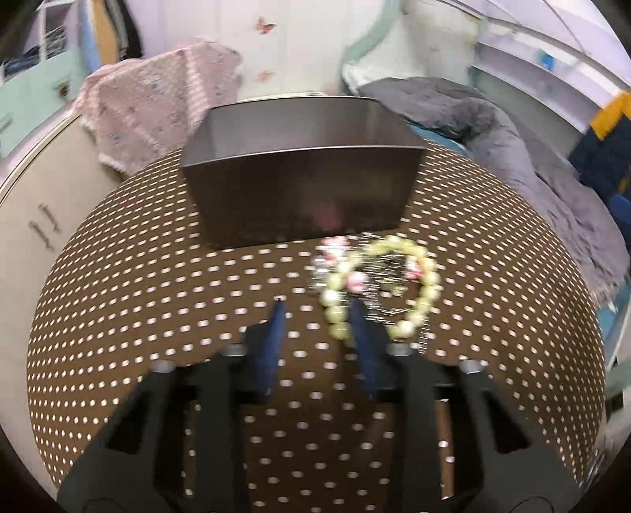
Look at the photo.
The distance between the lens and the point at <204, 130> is 14.5 cm.
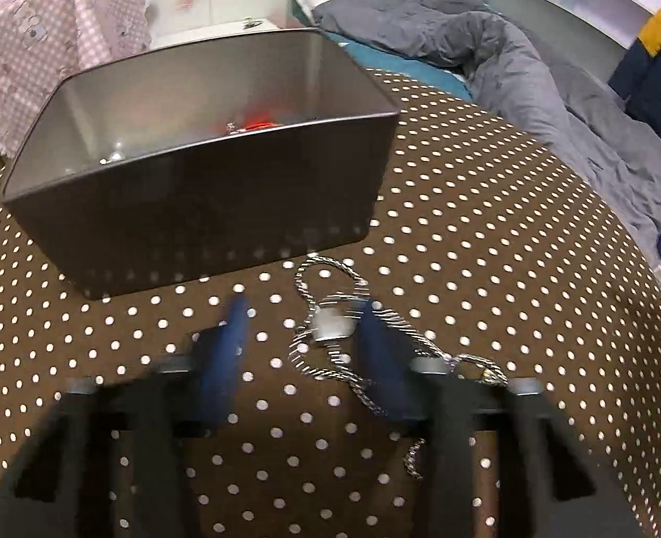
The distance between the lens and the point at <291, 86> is 16.0 cm.
